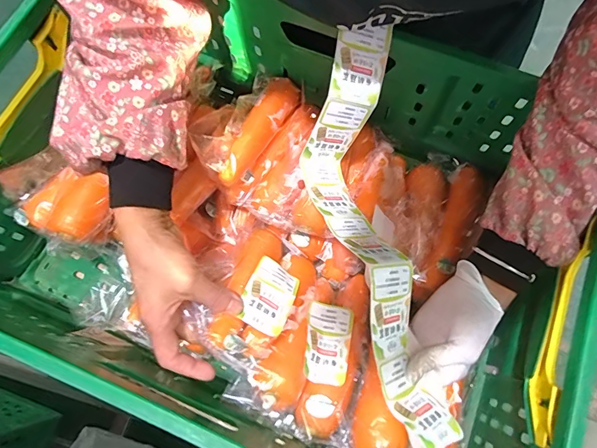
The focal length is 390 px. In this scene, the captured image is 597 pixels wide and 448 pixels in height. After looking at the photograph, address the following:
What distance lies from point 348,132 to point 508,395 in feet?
1.035

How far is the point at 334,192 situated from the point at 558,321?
0.816 ft

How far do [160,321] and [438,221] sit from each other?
1.073ft

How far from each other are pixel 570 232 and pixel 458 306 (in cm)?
11.5

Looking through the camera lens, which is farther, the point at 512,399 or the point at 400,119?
the point at 400,119

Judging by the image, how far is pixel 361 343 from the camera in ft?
1.262

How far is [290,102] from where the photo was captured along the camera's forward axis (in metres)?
0.491

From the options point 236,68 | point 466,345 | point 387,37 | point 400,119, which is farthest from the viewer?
point 236,68

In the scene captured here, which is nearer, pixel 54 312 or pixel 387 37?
pixel 387 37

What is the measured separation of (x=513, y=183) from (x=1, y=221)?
0.562 meters

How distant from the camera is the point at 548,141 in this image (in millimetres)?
310

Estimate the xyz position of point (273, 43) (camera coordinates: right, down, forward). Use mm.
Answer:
(-28, -216, 461)

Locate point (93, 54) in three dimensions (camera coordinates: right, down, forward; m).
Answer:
(-0.163, -0.137, 0.324)

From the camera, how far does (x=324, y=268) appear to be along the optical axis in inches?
18.86

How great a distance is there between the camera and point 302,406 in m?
0.358

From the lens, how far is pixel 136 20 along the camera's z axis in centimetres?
30.9

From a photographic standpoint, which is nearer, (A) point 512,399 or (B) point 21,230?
(A) point 512,399

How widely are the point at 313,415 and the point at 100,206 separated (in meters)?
0.336

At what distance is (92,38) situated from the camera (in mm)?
304

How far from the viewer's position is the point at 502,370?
1.330 feet

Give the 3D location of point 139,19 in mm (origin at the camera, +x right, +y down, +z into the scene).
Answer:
(-122, -160, 309)

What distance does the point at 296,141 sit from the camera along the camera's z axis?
45.9 centimetres

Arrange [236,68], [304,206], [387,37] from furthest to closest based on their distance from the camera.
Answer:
[236,68] → [304,206] → [387,37]
